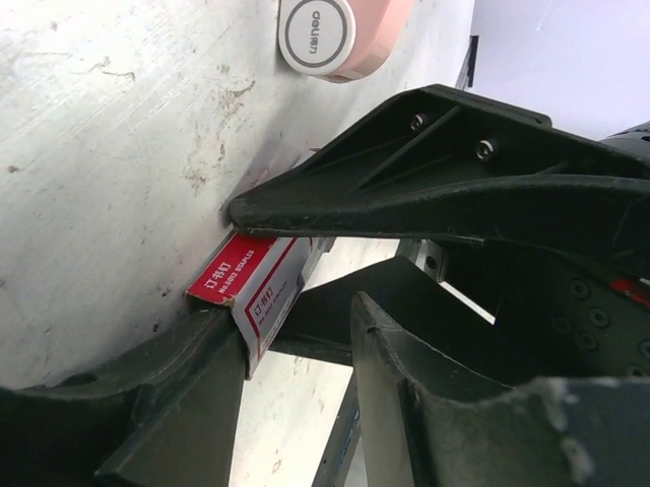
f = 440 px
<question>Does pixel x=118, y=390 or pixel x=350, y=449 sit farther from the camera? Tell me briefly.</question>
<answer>Pixel x=350, y=449 is further.</answer>
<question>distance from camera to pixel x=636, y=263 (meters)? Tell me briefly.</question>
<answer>0.105 metres, roughly.</answer>
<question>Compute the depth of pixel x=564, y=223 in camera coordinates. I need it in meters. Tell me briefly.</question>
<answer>It's roughly 0.110 metres from the lens.</answer>
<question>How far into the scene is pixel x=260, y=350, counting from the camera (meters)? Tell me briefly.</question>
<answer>It's 0.142 metres away.</answer>
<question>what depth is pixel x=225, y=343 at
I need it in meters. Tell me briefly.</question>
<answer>It's about 0.121 metres away.</answer>
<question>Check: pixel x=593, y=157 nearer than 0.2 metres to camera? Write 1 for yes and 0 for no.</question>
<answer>1</answer>
